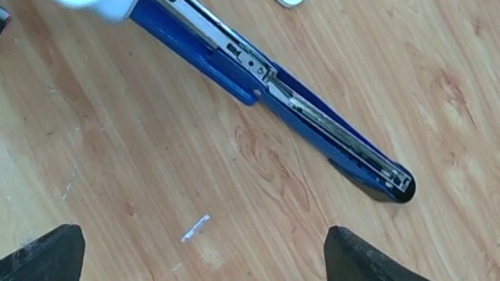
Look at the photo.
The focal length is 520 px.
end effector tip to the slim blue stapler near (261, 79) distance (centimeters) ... 23.2
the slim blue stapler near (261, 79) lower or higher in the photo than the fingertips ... higher
